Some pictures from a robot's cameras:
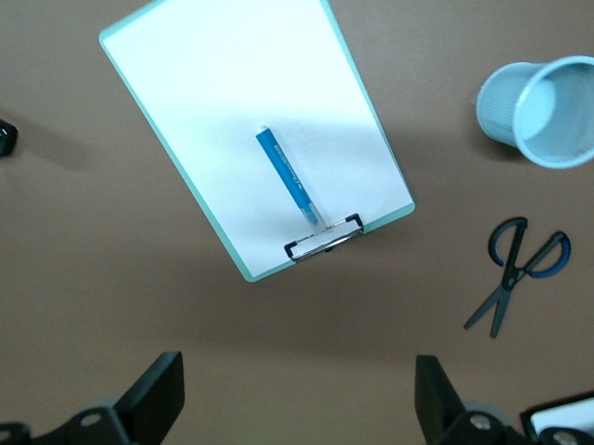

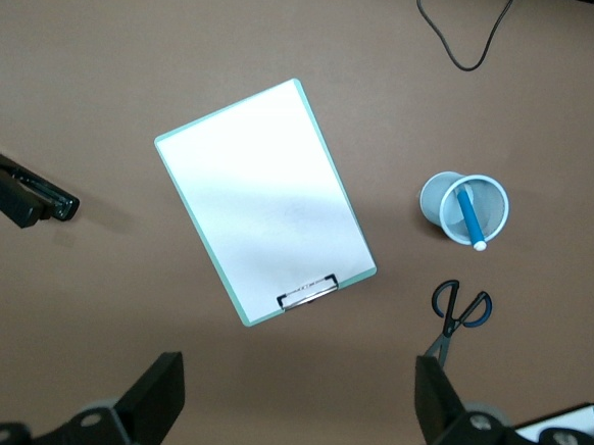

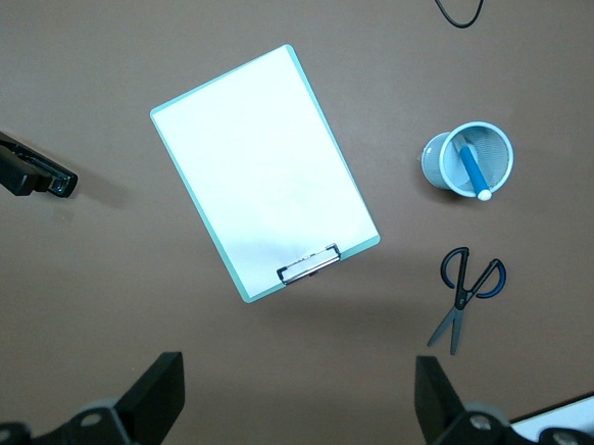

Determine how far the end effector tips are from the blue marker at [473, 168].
39.5 centimeters
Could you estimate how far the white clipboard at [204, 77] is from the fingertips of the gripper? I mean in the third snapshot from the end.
34.0 centimeters
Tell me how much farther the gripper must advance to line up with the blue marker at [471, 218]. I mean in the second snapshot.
35.1 centimeters
